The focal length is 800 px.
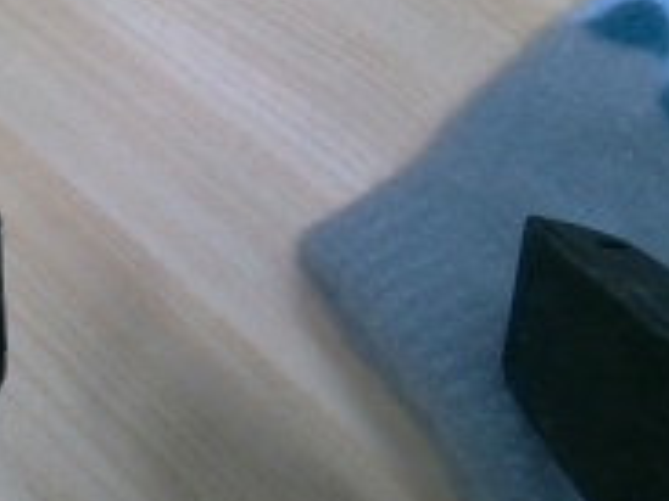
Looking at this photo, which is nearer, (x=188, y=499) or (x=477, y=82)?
(x=188, y=499)

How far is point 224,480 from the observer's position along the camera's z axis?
0.120m

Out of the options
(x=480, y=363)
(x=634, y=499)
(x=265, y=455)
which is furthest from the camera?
(x=265, y=455)

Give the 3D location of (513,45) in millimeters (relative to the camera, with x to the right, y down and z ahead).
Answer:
(31, -37, 149)

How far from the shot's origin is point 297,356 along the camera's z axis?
127 mm

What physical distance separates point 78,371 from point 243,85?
0.060 meters

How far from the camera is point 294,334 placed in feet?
0.422

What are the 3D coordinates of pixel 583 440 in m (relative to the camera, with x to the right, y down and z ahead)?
(0.024, 0.019, 0.086)

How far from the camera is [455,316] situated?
106mm

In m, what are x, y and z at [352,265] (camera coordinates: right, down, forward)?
(0.002, 0.002, 0.123)

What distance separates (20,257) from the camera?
0.436 feet

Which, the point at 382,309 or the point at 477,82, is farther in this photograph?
the point at 477,82

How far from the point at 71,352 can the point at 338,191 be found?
0.052 meters

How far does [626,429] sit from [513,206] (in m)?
0.048

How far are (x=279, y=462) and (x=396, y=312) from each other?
2.8 centimetres

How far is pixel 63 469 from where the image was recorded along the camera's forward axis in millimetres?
120

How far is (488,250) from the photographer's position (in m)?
0.112

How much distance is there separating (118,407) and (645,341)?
7.8cm

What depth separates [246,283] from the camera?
13.2 cm

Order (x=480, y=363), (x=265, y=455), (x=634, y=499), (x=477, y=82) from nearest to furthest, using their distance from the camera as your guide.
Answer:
1. (x=634, y=499)
2. (x=480, y=363)
3. (x=265, y=455)
4. (x=477, y=82)

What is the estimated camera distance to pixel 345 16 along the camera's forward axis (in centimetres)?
15.2

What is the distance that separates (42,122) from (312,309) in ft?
0.206

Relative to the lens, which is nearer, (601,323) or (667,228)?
(601,323)
